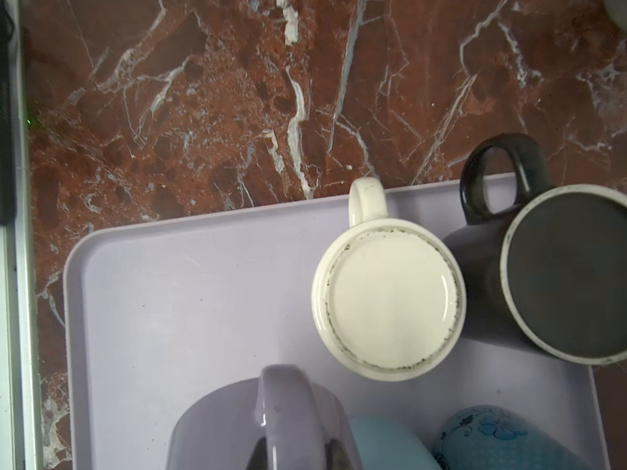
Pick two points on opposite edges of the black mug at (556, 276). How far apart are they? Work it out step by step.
Actual size ≈ 7.7 cm
Edges: (537, 350), (581, 184)
Size in pixels = sqrt((581 - 537)^2 + (350 - 184)^2) = 172 px
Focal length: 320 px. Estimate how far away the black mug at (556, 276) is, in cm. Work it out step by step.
Depth = focal length * actual size / size in pixels = 320 * 7.7 / 172 = 14.3 cm
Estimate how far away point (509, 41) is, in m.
0.260
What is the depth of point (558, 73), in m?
0.257
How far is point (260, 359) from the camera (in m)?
0.245
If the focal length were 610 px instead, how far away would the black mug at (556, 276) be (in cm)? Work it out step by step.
Depth = focal length * actual size / size in pixels = 610 * 7.7 / 172 = 27.3 cm
